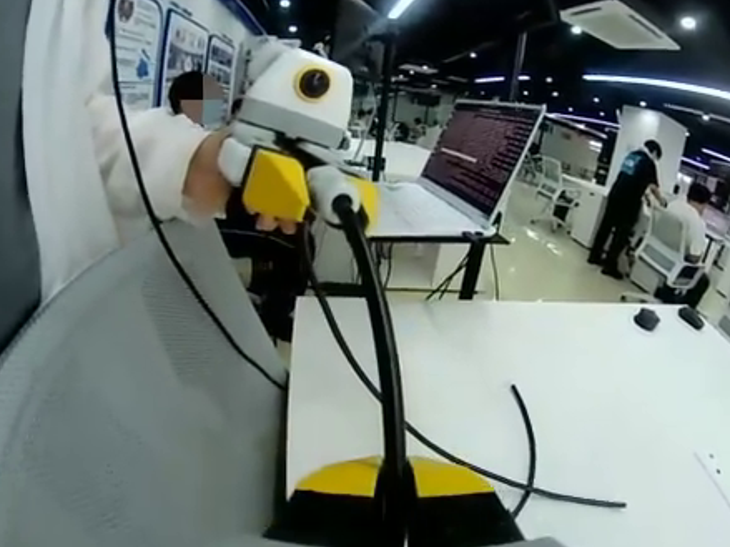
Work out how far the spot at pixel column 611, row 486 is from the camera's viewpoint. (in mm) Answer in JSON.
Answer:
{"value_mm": 281}
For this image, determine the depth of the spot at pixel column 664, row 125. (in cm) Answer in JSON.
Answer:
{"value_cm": 365.1}
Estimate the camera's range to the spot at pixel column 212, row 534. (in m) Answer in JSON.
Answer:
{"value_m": 0.208}
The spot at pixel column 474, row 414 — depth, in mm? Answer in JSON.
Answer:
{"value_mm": 398}
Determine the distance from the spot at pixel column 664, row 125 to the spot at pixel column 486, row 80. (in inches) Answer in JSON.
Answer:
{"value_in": 119.1}
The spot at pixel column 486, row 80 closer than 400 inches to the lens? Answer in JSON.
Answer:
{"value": true}
